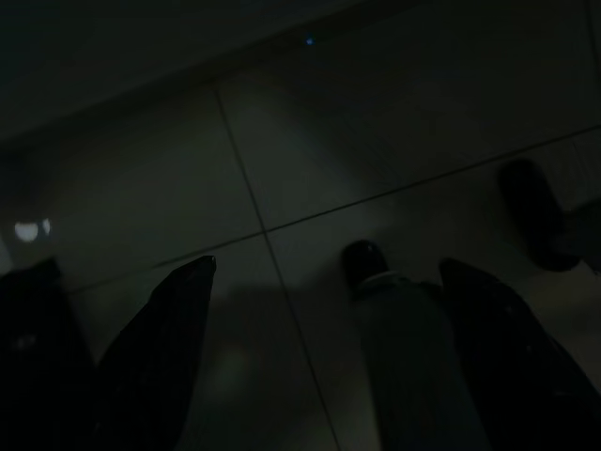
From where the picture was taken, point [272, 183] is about 23 inches away.
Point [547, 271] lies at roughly 23 inches from the camera.
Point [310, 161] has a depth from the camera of 23 inches.
